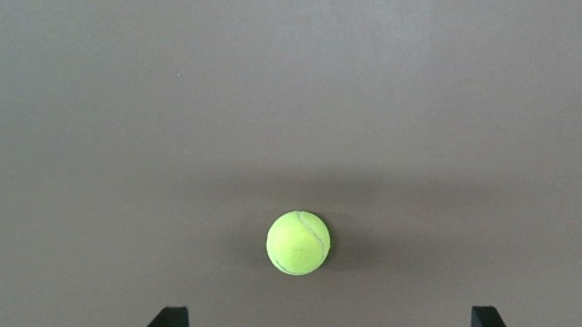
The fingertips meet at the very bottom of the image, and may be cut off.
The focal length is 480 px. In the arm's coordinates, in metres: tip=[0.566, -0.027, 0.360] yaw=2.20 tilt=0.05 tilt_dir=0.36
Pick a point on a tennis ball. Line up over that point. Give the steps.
Tennis ball: at (299, 241)
Where the gripper would land: (357, 148)
Offset right in the image ~ -0.062 m
Offset up in the image ~ -0.093 m
Image right, in the arm's axes = (cos(yaw), sin(yaw)) = (cos(2.20), sin(2.20)) = (-0.589, 0.808)
Image up, in the arm's axes = (-sin(yaw), cos(yaw)) = (-0.808, -0.589)
Move = offset right * image right + offset up * image up = -0.062 * (-0.589, 0.808) + (-0.093) * (-0.808, -0.589) = (0.112, 0.005) m
Goal = tip + move = (0.566, -0.027) + (0.112, 0.005) = (0.678, -0.022) m
Distance to move = sqrt(0.112**2 + 0.005**2) = 0.112 m
Lined up before the move (within 0.02 m)? 0.112 >= 0.02, so no
